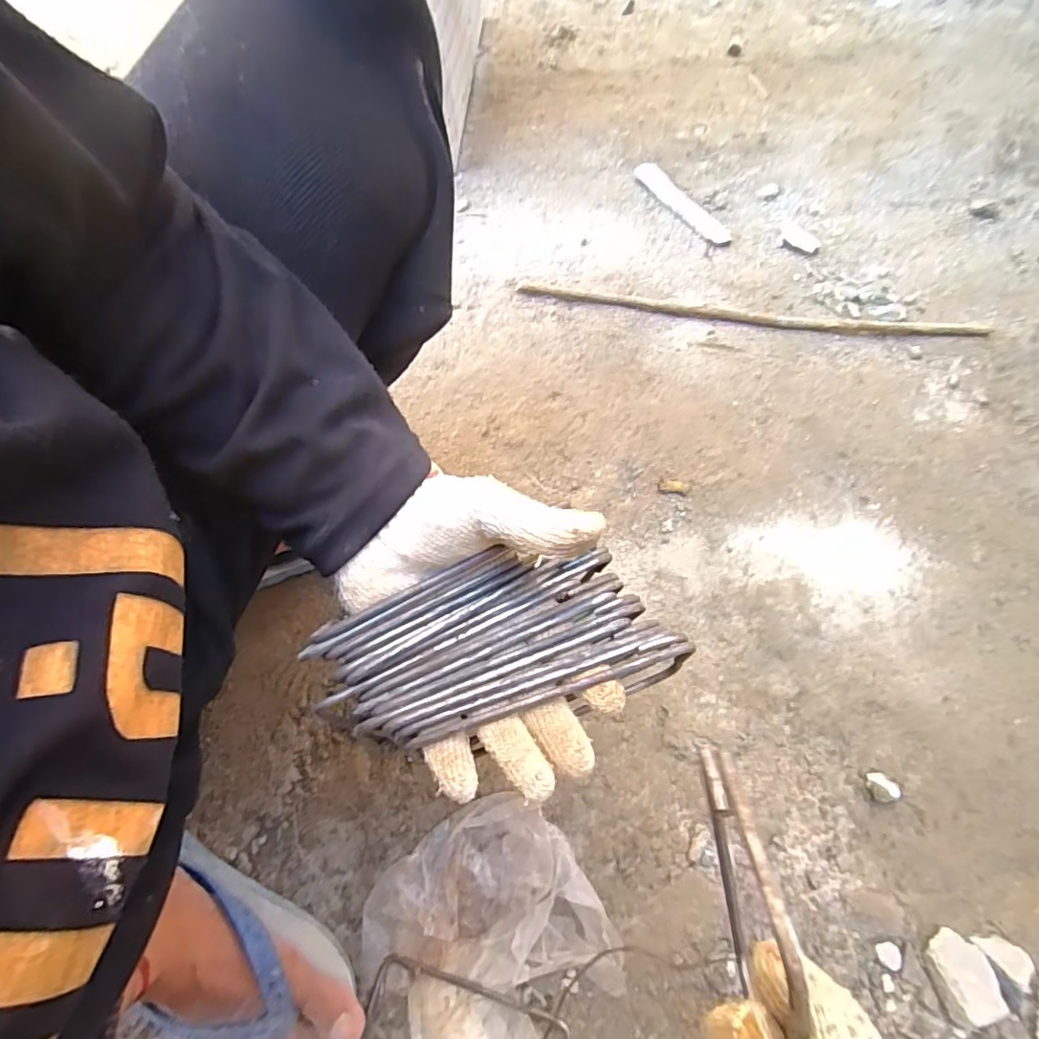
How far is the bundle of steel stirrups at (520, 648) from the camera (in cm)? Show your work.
Edge pixels: (318, 709), (654, 620)
Actual size ~ 17.1 cm
Size in pixels = sqrt((654 - 318)**2 + (709 - 620)**2) = 348 px
Focal length ~ 560 px
Distance from the camera = focal length * actual size / size in pixels = 560 * 17.1 / 348 = 27.5 cm
